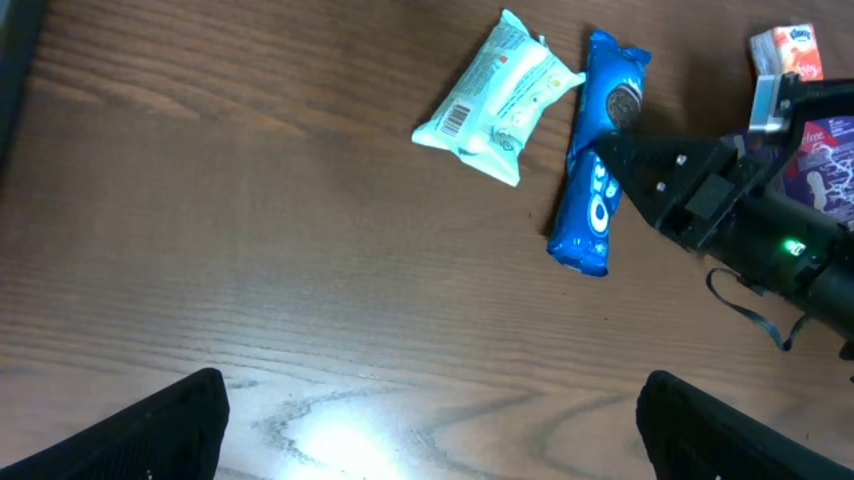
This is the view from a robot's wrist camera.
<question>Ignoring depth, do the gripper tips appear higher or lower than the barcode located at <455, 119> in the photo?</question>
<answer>lower</answer>
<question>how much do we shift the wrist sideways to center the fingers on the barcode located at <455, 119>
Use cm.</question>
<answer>right: 1.8 centimetres</answer>
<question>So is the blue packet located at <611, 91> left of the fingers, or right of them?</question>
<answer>right</answer>
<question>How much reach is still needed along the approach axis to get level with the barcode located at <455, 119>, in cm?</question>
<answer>24.6 centimetres</answer>
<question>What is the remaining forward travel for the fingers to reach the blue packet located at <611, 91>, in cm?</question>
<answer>28.1 centimetres</answer>
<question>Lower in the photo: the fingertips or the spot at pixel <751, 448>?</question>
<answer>the spot at pixel <751, 448></answer>
